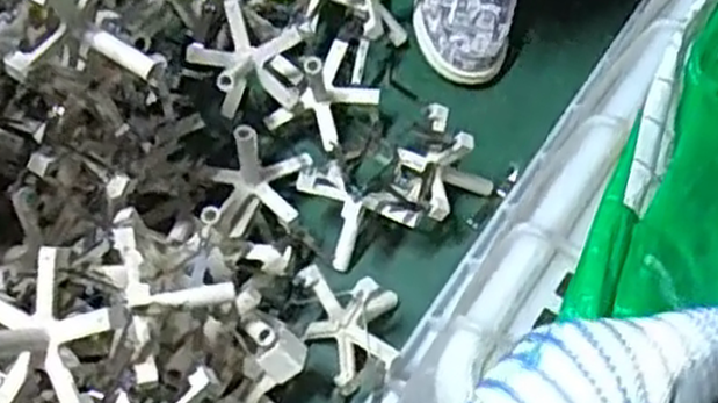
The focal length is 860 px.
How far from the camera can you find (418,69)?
2.848 ft

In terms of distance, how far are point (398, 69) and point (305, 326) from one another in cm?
28.4

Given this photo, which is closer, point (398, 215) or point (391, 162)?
point (398, 215)

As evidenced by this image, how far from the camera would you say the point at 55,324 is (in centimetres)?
53.8

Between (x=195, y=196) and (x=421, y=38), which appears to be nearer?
(x=195, y=196)

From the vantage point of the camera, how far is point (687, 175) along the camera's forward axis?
1.144ft

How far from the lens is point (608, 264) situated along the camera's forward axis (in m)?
0.322

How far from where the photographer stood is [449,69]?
842mm

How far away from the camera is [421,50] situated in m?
0.869

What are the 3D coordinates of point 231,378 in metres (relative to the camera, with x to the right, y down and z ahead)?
(-0.102, 0.140, 0.681)

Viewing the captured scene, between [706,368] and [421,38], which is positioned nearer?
[706,368]

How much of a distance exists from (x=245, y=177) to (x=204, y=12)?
18.9 centimetres

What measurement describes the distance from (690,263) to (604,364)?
0.160 m

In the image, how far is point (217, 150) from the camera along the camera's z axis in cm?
86.0

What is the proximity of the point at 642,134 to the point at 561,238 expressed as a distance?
5.3 cm

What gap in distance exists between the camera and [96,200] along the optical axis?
0.668 m

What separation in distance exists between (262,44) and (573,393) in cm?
62.6

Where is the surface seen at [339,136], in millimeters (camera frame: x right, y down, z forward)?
(-19, -62, 818)

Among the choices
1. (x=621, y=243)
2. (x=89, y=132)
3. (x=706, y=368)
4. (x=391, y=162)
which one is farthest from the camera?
(x=391, y=162)

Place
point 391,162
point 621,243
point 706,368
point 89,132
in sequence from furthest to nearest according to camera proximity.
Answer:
1. point 391,162
2. point 89,132
3. point 621,243
4. point 706,368

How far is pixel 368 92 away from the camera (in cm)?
80.6

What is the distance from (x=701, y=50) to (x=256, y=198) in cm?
44.6

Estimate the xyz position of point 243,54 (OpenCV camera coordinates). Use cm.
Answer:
(-10.4, -13.2, 77.1)
